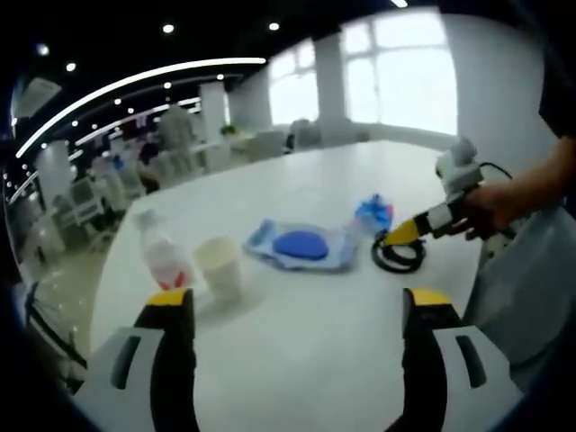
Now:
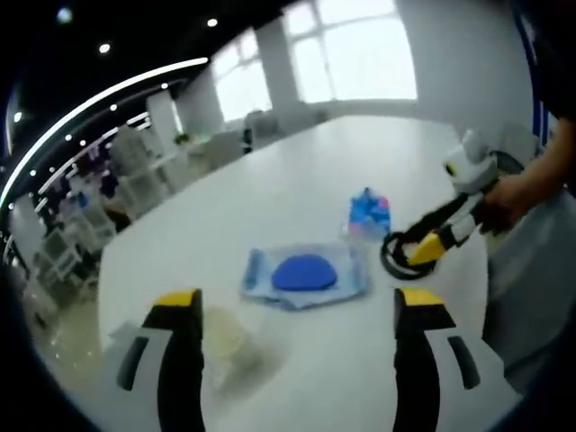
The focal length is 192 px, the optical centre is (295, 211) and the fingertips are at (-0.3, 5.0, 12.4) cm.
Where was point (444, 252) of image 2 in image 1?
[419, 239]
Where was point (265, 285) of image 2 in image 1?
[267, 245]
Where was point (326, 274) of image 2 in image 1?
[319, 248]
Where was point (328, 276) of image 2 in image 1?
[321, 251]
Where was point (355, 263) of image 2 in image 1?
[346, 244]
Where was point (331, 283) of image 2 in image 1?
[322, 256]
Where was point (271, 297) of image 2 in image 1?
[269, 255]
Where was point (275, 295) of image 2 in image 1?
[273, 254]
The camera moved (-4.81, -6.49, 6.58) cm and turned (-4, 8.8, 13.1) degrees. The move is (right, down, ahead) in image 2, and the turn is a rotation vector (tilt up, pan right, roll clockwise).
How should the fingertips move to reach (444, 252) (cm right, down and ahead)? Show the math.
In image 1: (419, 239)
Lens distortion: too large to triangulate
Depth by eye ≈ 17.7 cm
Right of the camera ≈ 18.1 cm
Down from the camera ≈ 5.0 cm
Offset = (right, down, depth) - fingertips = (18.1, 5.0, 17.7) - (-0.3, 5.0, 12.4) = (18.4, 0.0, 5.3) cm
Would closing now pinch that exact spot? no
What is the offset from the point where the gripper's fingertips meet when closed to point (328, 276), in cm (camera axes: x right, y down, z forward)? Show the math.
In image 1: (321, 251)
Lens distortion: too large to triangulate
Depth by eye ≈ 29.8 cm
Right of the camera ≈ 5.5 cm
Down from the camera ≈ 10.7 cm
Offset = (right, down, depth) - fingertips = (5.5, 10.7, 29.8) - (-0.3, 5.0, 12.4) = (5.8, 5.7, 17.4) cm
Would closing now pinch that exact spot? no
